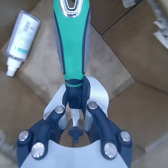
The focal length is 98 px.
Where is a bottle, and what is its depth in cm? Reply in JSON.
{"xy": [22, 37], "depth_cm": 19.8}
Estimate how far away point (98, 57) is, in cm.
23.3
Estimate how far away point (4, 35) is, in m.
0.21
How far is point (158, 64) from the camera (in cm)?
12.4
